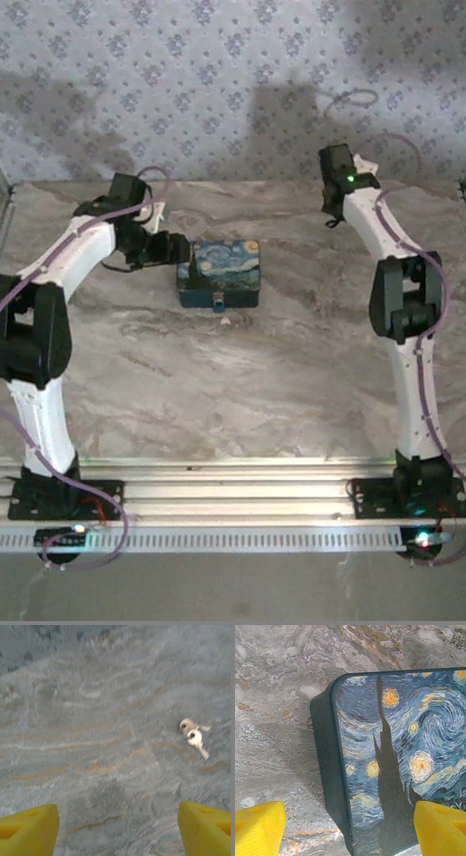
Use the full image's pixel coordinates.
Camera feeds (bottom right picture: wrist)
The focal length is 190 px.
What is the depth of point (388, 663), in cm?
20.6
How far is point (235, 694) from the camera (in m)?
0.154
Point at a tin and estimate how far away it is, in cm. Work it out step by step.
Location: (407, 760)
Endpoints: (403, 671), (412, 846)
Apparent size = √((412 - 403)² + (846 - 671)²) = 175 px
Real size ≈ 12.6 cm
Depth = focal length × real size / apparent size = 190 × 12.6 / 175 = 13.7 cm
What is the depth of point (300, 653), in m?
0.171
